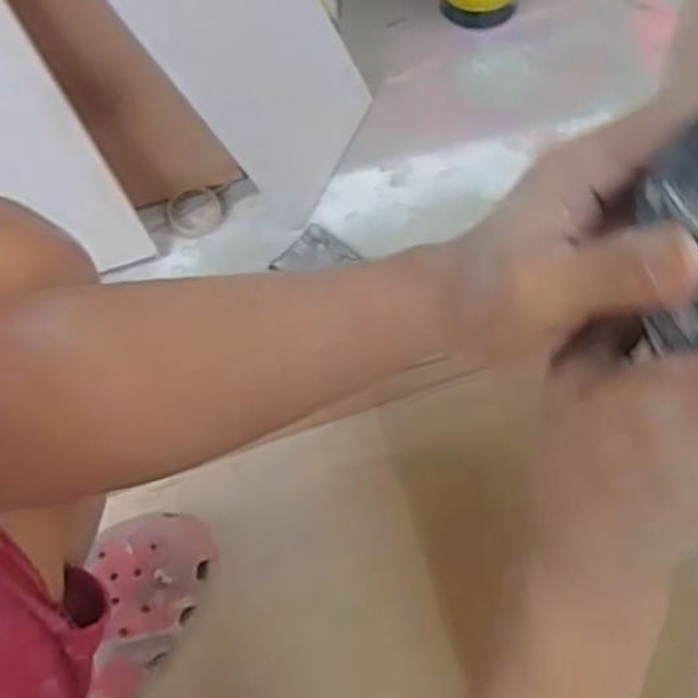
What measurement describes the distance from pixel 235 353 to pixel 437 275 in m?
0.088

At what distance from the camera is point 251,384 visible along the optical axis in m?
0.321

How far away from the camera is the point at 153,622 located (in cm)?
64.5

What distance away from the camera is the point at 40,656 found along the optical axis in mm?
438

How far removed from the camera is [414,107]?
151.7cm

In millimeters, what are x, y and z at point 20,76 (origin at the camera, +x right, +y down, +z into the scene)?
(-459, -399, 1241)

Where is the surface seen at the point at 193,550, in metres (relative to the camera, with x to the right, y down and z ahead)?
(-0.113, 0.155, 0.655)

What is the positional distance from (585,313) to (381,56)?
57.49 inches

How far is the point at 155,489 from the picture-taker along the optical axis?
2.425 feet

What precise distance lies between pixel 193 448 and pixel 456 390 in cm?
41.2

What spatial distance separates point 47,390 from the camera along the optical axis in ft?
1.055

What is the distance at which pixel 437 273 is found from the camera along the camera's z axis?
275 mm

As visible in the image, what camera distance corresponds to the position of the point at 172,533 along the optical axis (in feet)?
2.169

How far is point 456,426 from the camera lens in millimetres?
720

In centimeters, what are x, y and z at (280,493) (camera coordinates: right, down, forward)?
(-5.4, 12.7, 73.3)
